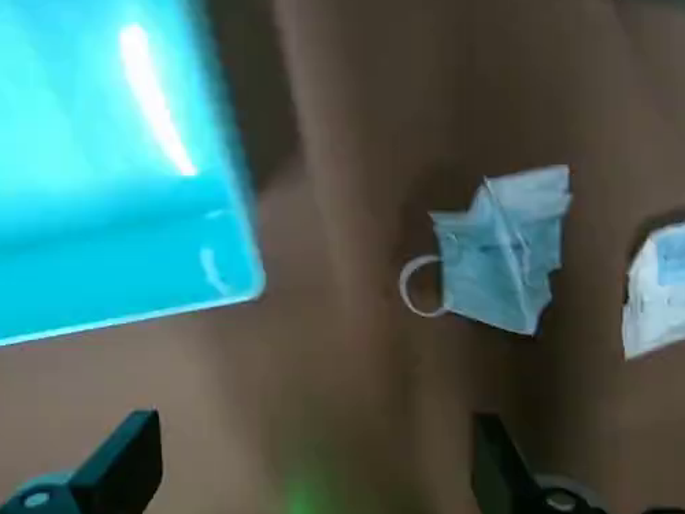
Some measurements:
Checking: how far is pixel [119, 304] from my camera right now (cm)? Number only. 31.2
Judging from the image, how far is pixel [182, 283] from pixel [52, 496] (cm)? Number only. 22.6
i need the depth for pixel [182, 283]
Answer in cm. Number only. 32.0
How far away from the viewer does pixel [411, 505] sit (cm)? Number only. 59.1
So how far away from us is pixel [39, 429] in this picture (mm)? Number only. 482
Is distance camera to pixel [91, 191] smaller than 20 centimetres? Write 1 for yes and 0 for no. 0
